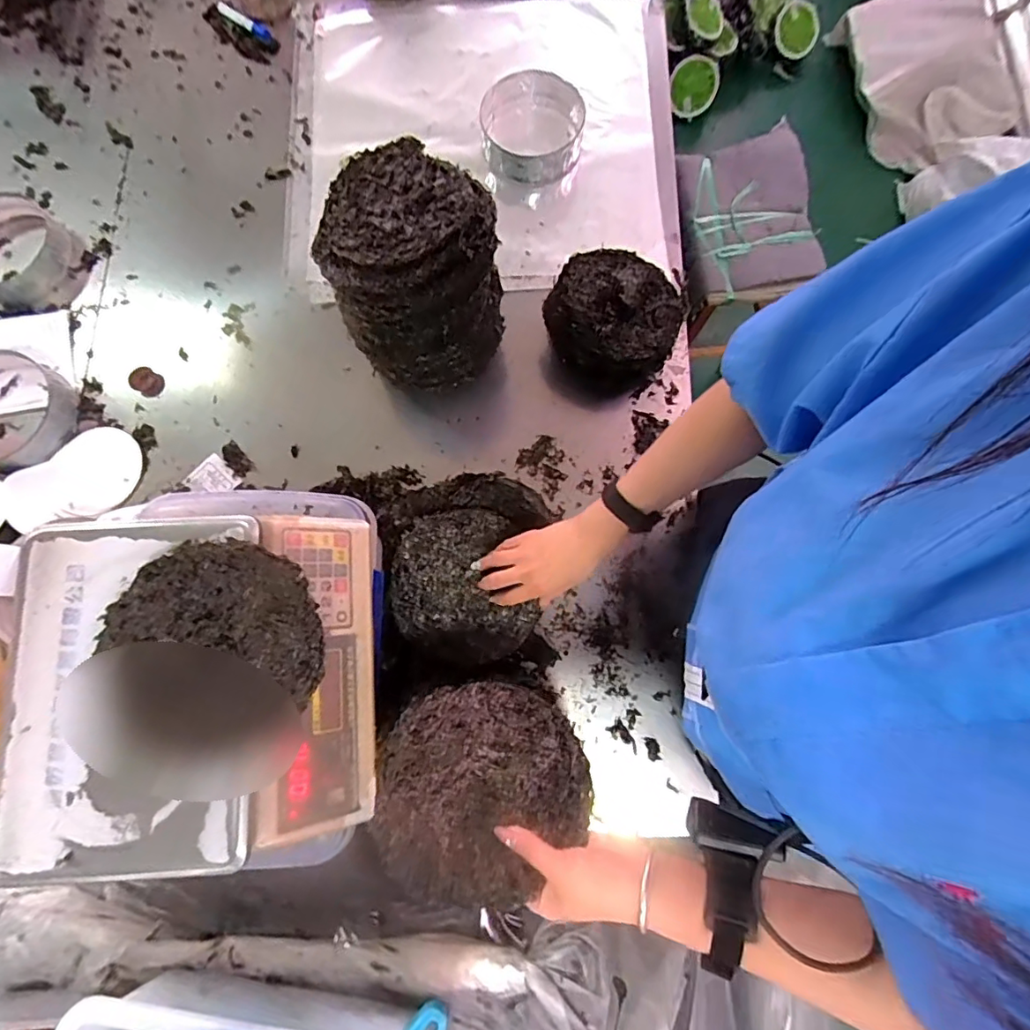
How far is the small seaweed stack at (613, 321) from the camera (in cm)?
83.7
